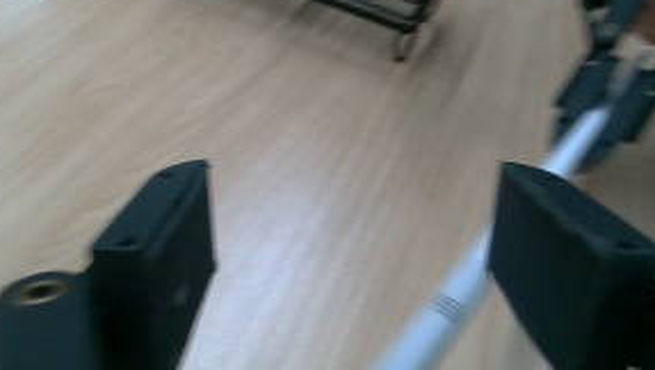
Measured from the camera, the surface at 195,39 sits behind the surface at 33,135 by 73 mm.
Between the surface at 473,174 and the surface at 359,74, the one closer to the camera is the surface at 473,174.
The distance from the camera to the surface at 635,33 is 244 mm.
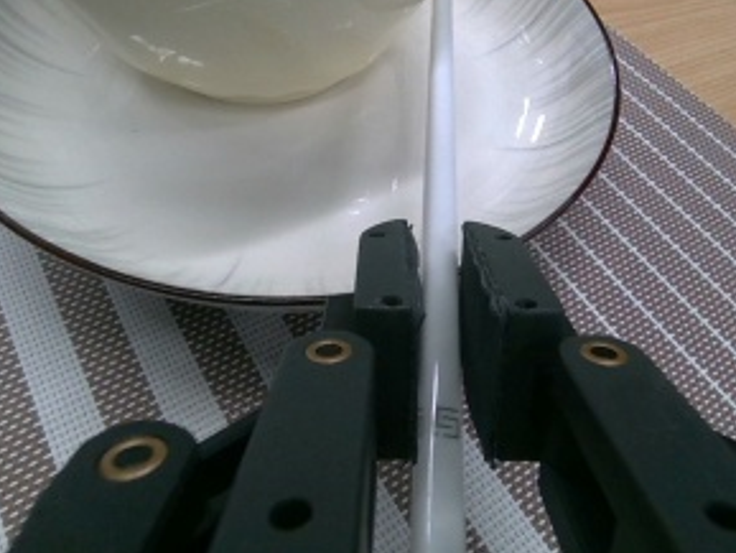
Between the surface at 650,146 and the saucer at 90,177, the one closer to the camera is the saucer at 90,177.
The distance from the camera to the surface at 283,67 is 137 mm.
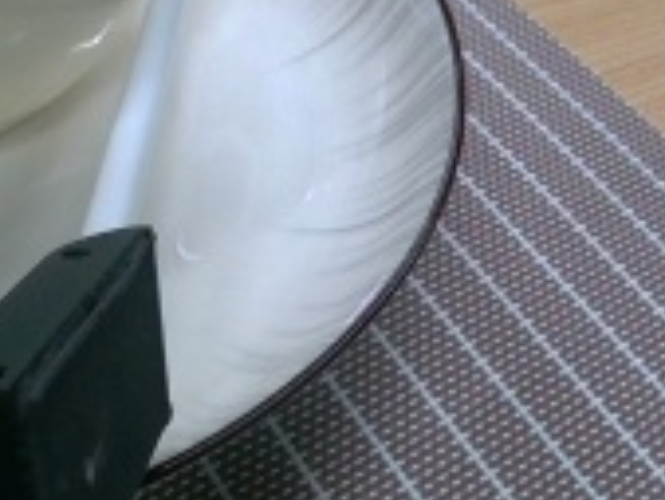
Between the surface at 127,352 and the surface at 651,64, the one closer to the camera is the surface at 127,352.
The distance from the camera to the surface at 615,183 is 182 mm.
